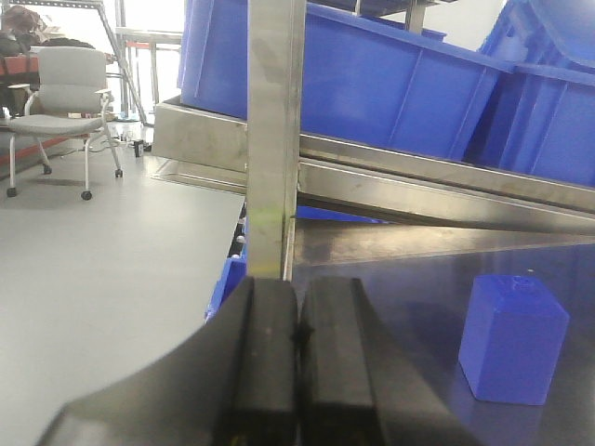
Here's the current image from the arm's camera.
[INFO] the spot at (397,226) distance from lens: 0.587 metres.
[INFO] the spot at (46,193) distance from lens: 2.671 metres.
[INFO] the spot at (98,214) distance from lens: 2.383 metres.
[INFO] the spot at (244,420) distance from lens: 0.071 metres.
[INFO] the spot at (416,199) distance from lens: 0.600 metres.
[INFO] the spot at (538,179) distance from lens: 0.641 metres.
